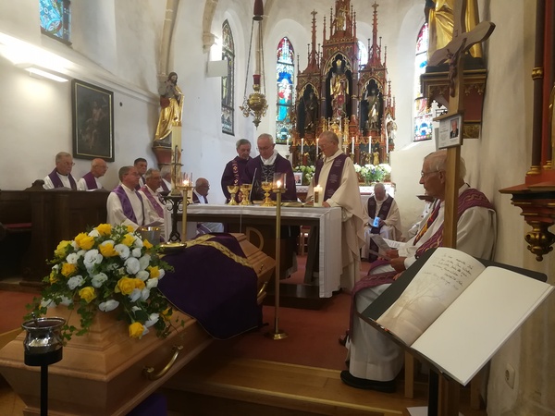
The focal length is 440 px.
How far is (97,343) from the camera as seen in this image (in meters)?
1.70

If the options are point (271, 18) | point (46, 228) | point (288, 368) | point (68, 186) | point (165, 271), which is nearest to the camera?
point (165, 271)

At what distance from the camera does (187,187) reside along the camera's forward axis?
9.82 ft

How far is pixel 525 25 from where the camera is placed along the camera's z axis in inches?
80.0

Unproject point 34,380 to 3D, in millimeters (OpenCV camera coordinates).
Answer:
(-953, 677, 1722)

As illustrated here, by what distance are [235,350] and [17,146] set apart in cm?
484

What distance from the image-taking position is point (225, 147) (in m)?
12.6

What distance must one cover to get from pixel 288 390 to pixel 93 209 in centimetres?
399

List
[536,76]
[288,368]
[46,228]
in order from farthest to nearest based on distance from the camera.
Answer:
[46,228] → [288,368] → [536,76]

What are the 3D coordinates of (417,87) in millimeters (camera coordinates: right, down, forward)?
(4133, -3560, 12930)

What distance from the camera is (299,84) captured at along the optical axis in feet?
42.2

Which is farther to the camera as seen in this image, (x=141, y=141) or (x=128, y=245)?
(x=141, y=141)

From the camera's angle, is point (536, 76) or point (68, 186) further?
point (68, 186)

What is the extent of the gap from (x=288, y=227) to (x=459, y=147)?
134 inches

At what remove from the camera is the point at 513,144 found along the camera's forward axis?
7.27 feet

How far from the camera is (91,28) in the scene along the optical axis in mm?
7922

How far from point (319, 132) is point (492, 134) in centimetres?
982

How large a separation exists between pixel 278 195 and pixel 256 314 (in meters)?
0.98

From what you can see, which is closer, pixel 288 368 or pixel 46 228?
pixel 288 368

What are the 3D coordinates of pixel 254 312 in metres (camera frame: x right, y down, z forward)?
(-0.15, 0.70, 2.95)

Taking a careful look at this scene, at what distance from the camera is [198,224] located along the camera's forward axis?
6.62 m

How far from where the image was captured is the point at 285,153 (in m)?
14.5

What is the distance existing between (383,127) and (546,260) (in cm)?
1066
